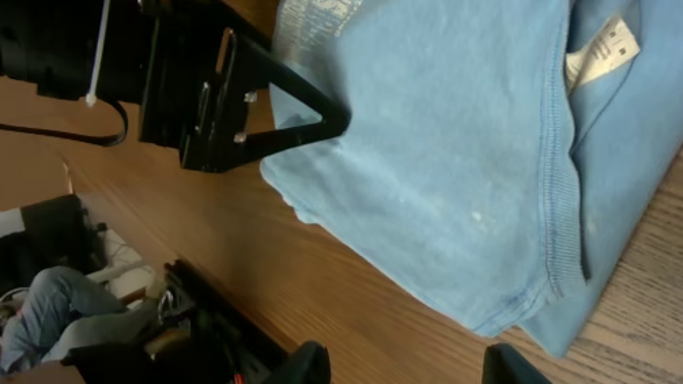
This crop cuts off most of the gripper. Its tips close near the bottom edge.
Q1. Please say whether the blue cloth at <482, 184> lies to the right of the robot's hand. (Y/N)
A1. Y

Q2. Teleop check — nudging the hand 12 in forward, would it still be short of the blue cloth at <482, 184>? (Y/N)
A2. N

